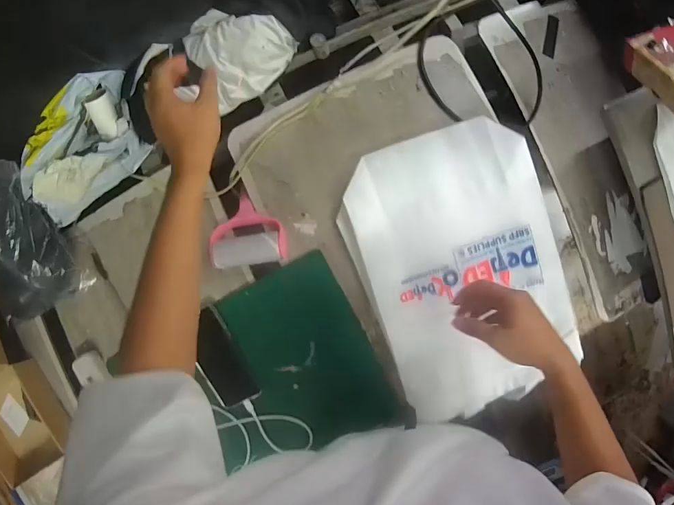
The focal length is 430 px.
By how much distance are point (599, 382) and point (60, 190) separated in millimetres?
1654

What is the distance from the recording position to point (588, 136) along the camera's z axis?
0.599 meters

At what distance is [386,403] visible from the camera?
64.0cm

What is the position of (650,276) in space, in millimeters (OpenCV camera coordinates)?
(560, 43, 607)

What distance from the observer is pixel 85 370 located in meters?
0.639

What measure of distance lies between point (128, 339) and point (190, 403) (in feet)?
0.423

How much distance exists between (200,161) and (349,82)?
303mm

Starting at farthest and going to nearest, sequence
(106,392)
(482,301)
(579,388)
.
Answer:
(482,301) → (579,388) → (106,392)

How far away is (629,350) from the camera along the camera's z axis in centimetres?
127.6

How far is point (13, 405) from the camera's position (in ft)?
2.230

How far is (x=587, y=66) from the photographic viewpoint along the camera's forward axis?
0.587 m

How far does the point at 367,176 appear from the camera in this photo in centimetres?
60.7

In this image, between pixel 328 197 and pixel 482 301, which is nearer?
pixel 482 301

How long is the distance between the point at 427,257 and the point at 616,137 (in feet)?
1.100

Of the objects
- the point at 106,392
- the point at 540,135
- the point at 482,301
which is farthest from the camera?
the point at 540,135

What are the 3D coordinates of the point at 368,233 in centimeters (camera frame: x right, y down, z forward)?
(4.5, -2.8, 61.5)

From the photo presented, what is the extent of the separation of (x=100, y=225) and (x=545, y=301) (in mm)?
747

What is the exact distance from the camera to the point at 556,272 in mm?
591

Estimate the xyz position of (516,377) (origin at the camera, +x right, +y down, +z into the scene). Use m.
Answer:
(0.284, 0.195, 0.606)

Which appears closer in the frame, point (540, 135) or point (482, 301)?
point (482, 301)

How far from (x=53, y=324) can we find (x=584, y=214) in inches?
38.21

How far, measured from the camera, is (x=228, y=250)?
0.647 meters

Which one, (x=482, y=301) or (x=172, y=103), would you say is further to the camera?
(x=482, y=301)
